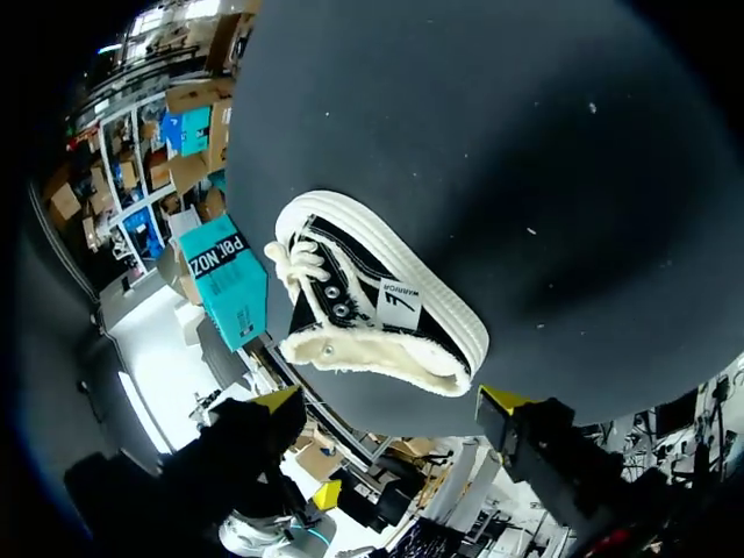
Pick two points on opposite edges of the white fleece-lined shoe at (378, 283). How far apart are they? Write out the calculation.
Actual span ≈ 14.3 cm
Edge pixels: (361, 371), (390, 230)
Span in the image = √((390 - 361)² + (371 - 230)²) = 144 px
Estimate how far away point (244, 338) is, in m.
0.65
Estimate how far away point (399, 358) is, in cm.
23.9
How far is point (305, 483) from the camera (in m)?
2.22
